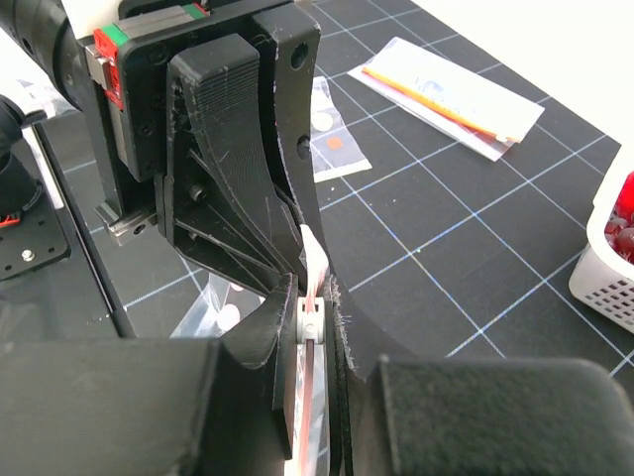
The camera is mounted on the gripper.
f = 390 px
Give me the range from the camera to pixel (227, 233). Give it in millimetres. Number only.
156
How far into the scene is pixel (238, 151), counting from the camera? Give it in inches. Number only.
4.5
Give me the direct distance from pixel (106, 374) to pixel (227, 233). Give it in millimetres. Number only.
126
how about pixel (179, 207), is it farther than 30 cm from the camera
no
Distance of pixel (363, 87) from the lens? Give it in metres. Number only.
0.595
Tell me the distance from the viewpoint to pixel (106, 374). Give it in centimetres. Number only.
3.2
